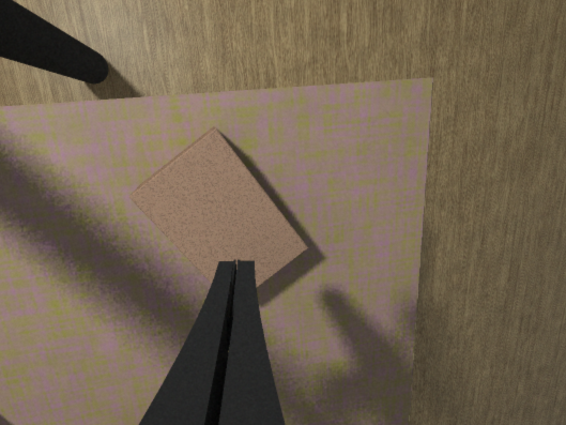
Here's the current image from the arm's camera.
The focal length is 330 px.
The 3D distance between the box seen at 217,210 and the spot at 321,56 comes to 0.980 m.
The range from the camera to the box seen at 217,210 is 0.232 m.
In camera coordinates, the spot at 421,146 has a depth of 0.306 m.
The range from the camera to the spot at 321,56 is 1.060 m.
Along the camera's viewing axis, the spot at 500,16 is 1.163 m out.
